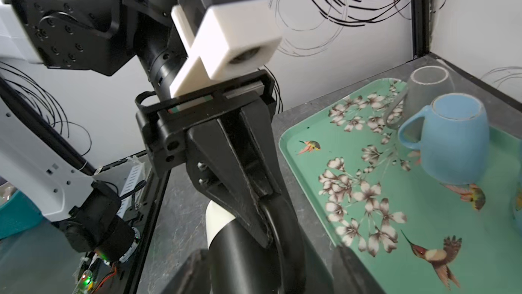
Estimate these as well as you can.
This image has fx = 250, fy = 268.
- the light blue mug located at (453, 145) width (real): 11.0 cm.
- depth reading for the light blue mug located at (453, 145): 33.7 cm.
